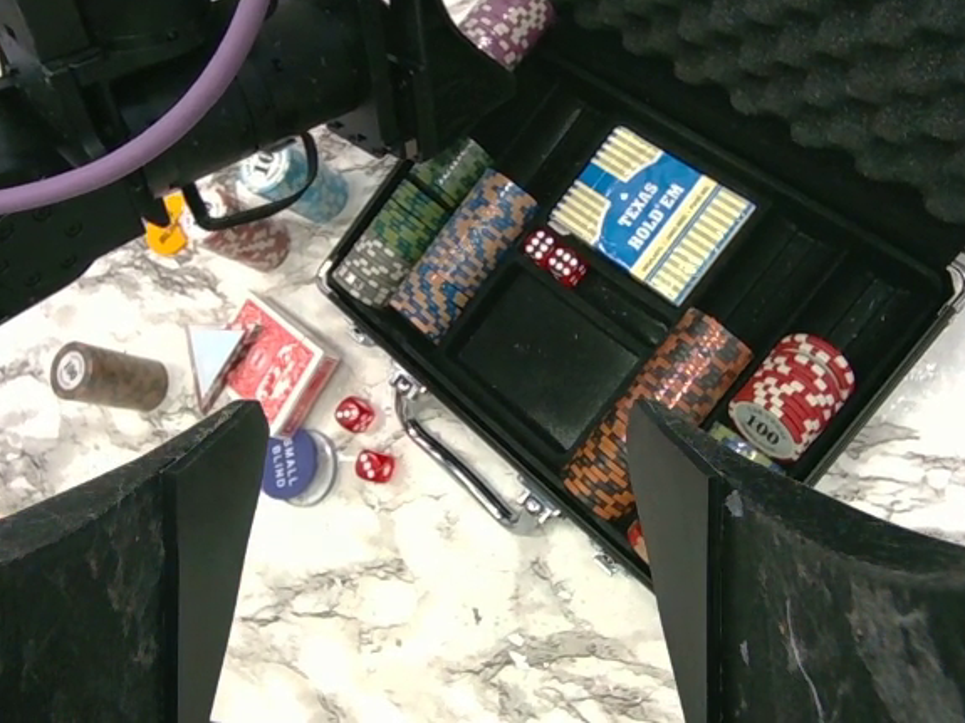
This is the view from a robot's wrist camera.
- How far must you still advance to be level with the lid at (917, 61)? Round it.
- 17cm
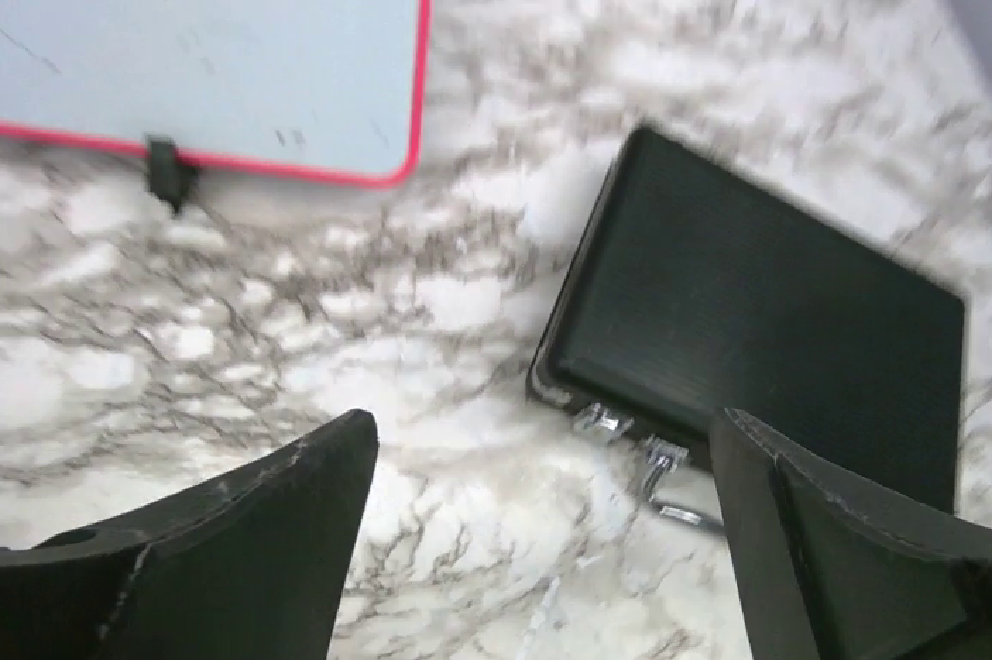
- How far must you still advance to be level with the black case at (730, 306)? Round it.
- 19cm
